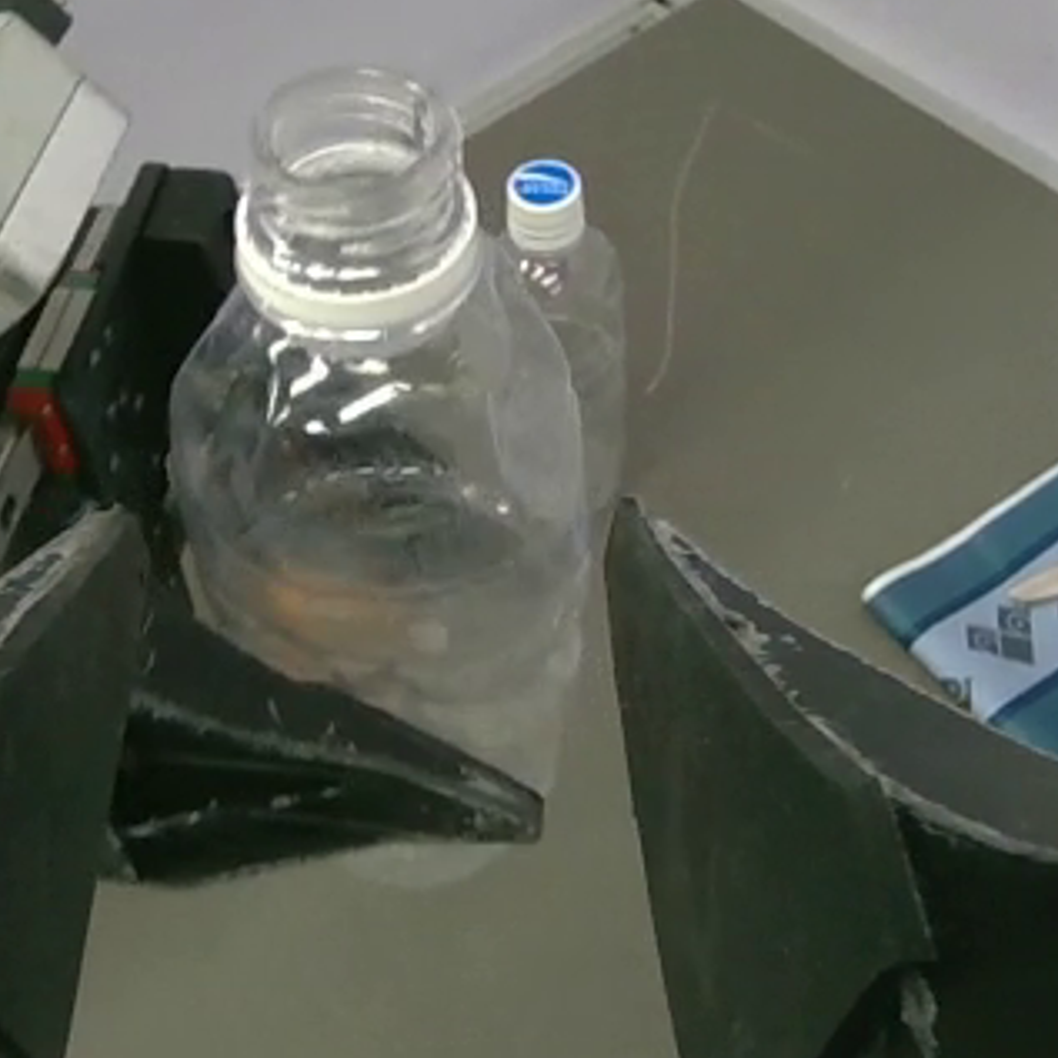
closer to viewer the white cap seen at <545, 195> vs the bottle seen at <375, 412> = the bottle
width across the bottle seen at <375, 412> = 6.1 cm
3D dist the white cap seen at <545, 195> to the bottle seen at <375, 412> = 35.8 cm
